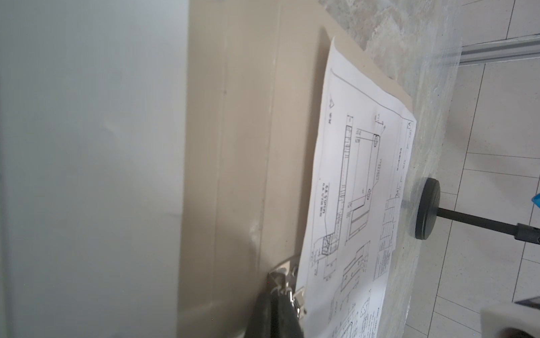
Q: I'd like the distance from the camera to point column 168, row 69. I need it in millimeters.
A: 56
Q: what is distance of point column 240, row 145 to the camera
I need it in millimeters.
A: 75
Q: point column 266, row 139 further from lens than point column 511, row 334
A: nope
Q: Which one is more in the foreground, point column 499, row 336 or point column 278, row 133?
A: point column 278, row 133
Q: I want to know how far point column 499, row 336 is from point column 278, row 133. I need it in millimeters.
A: 150
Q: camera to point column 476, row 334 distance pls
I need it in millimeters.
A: 486
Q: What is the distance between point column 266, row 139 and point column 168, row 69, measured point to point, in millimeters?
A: 38
